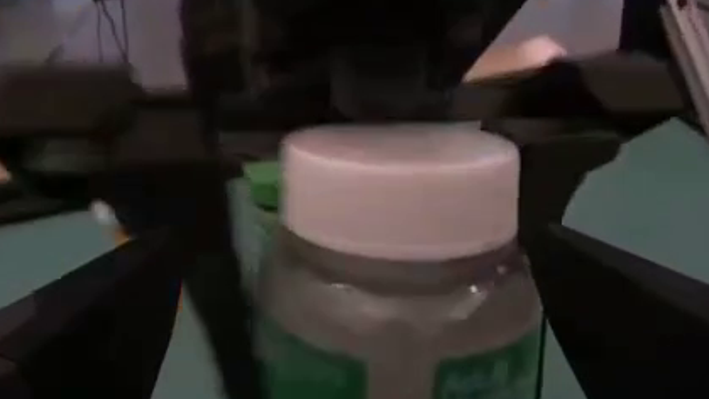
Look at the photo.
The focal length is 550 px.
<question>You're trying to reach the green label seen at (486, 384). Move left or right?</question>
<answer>Right, judging by the image.</answer>
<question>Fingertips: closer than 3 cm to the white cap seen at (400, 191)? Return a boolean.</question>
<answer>true</answer>
